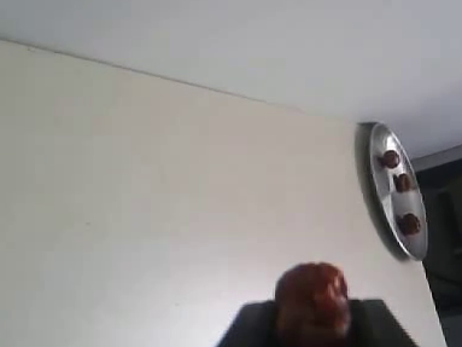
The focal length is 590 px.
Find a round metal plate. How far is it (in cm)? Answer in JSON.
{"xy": [397, 203], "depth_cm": 85.7}
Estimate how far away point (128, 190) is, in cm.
36.6
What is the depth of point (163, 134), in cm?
41.4
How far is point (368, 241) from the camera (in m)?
0.714
